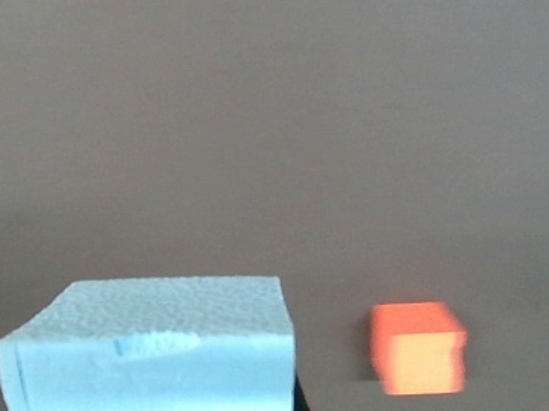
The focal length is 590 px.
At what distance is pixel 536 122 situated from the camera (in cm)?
56.7

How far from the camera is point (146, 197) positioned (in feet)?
1.820

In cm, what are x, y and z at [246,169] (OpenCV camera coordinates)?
(-2.8, -3.5, 55.5)

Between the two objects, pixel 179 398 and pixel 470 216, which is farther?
pixel 470 216

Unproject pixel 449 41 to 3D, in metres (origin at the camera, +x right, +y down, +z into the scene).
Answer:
(0.153, -0.146, 0.539)

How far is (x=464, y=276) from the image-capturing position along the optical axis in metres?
0.606

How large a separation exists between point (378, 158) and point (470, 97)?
97 mm

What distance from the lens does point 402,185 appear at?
573 millimetres

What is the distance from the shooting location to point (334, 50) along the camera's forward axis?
53.2 cm

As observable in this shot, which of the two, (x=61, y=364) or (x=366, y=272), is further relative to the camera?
(x=366, y=272)

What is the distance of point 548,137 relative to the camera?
0.572 m

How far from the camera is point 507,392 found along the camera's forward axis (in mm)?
647

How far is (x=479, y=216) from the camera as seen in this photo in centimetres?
58.8

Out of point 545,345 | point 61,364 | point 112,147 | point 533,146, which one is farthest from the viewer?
point 545,345

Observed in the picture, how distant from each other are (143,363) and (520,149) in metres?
0.524

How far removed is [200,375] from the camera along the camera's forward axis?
122 mm

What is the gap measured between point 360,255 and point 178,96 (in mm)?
234

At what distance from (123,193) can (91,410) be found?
1.472 ft

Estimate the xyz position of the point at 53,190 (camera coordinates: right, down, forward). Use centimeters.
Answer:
(-21.3, -1.5, 54.5)

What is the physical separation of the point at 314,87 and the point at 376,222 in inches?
5.66

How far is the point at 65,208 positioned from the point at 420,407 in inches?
16.55

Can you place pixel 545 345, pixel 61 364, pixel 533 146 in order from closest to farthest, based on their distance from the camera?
pixel 61 364 < pixel 533 146 < pixel 545 345

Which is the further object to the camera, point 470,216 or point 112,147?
point 470,216
